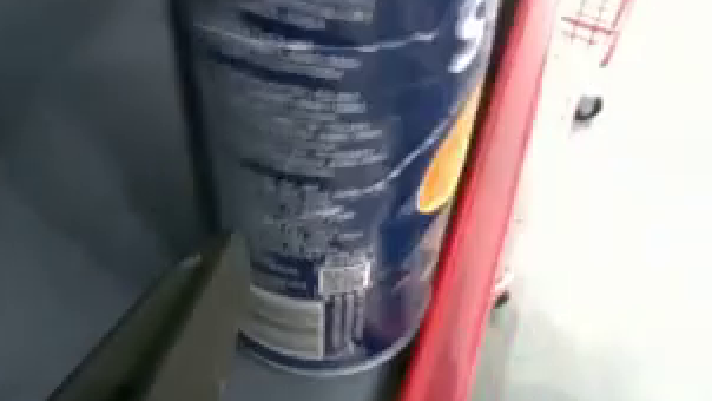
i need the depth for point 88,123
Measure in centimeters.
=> 28.3 centimeters
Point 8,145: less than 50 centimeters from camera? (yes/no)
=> yes
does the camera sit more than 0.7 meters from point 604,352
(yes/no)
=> yes
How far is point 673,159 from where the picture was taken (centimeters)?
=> 155.0 centimeters
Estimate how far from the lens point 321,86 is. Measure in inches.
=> 5.6 inches
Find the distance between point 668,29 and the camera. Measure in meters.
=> 1.785 meters
